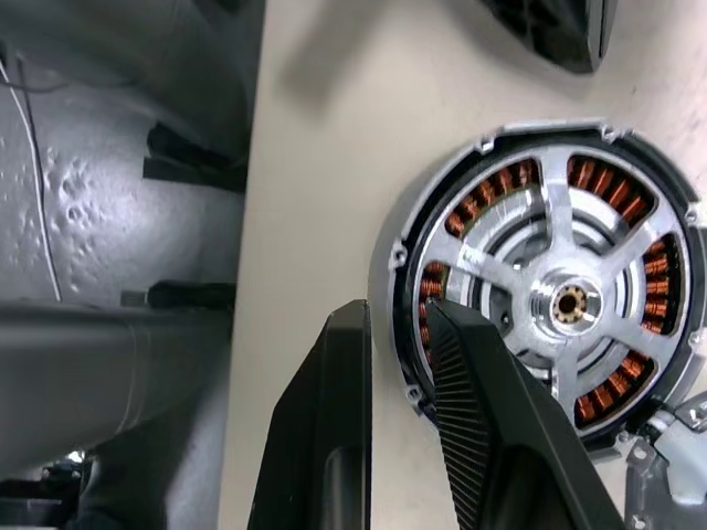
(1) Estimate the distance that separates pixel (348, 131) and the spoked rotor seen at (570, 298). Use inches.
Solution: Around 3.1 inches.
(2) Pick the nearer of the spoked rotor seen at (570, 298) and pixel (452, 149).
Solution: The spoked rotor seen at (570, 298).
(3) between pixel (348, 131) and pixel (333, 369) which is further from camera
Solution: Pixel (348, 131).
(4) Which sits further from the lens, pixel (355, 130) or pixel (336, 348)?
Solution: Pixel (355, 130).
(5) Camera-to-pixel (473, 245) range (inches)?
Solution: Around 4.6 inches.
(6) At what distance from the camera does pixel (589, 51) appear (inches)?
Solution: Around 5.1 inches.
